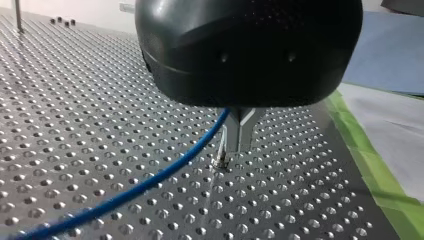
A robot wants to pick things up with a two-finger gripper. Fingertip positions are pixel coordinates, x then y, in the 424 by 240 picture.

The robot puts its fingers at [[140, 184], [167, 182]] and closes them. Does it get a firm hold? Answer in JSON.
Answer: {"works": false, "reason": "slips"}

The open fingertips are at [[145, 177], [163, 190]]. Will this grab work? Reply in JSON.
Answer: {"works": true}

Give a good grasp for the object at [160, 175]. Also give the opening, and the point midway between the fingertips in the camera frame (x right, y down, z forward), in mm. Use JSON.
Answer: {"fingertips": [[142, 174], [167, 193]], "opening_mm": 31, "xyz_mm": [-50, 44, 247]}

